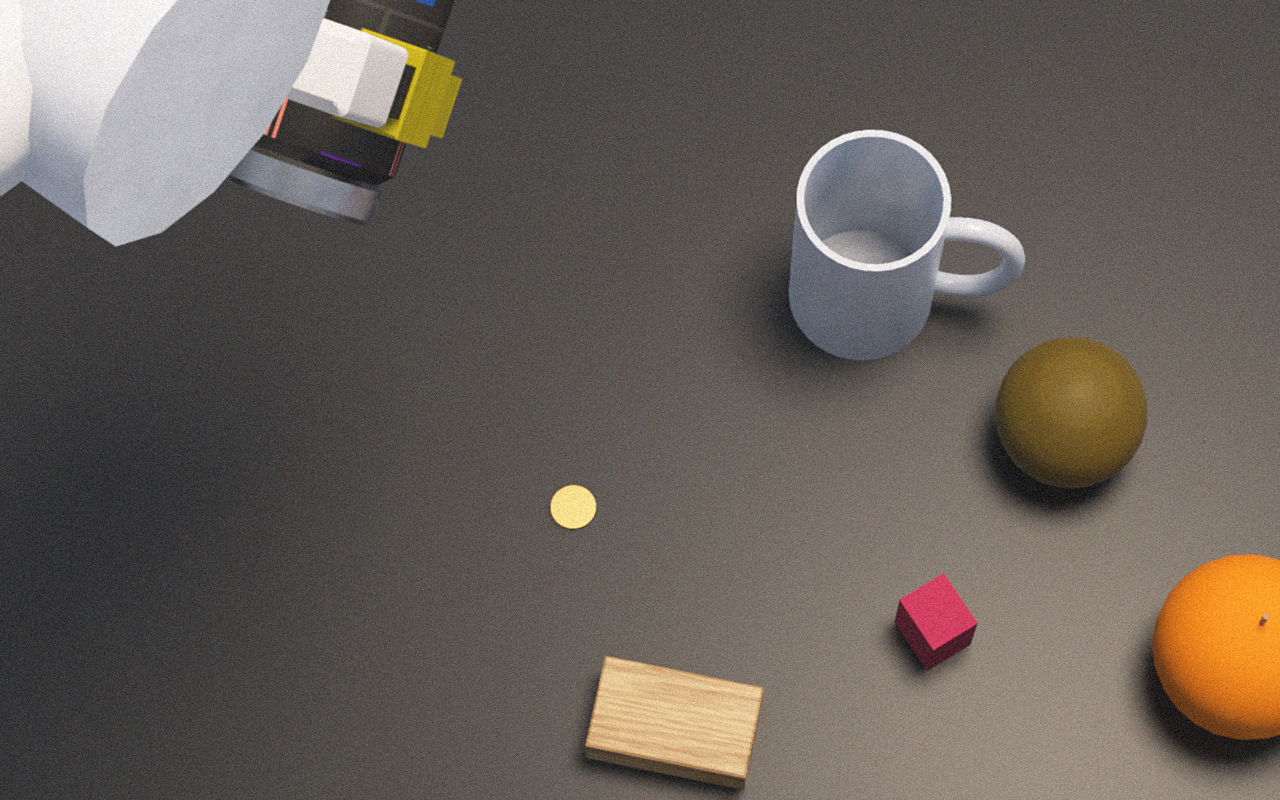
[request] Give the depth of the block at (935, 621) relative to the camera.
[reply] about 1.30 metres
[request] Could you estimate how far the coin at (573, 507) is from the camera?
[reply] about 1.36 metres
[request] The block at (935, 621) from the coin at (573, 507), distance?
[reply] about 0.17 metres
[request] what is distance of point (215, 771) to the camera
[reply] about 1.32 metres
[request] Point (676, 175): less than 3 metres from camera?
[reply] yes
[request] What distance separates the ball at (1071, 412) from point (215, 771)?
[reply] about 0.40 metres
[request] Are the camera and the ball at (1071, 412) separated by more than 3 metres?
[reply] no
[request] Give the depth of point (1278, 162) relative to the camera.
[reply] about 1.41 metres
